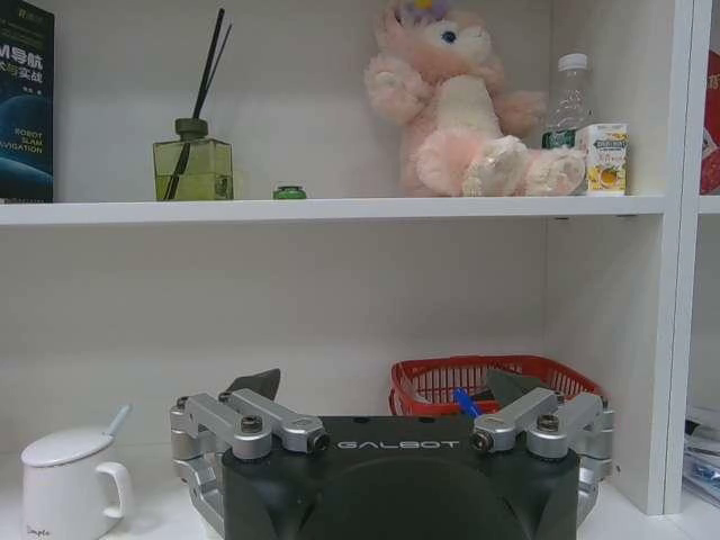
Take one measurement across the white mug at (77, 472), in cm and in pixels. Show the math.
Real size ≈ 9.9 cm
Endpoints: (24, 473), (127, 472)
Apparent size = sqrt((127 - 24)^2 + (473 - 472)^2) = 103 px
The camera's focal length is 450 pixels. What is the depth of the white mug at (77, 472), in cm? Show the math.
Distance from the camera = focal length * real size / apparent size = 450 * 9.9 / 103 = 43.3 cm
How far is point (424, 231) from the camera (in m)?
0.665
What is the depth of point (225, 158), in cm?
58.3
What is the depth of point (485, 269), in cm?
68.0
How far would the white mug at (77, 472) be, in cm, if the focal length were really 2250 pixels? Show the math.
Distance from the camera = focal length * real size / apparent size = 2250 * 9.9 / 103 = 216.3 cm
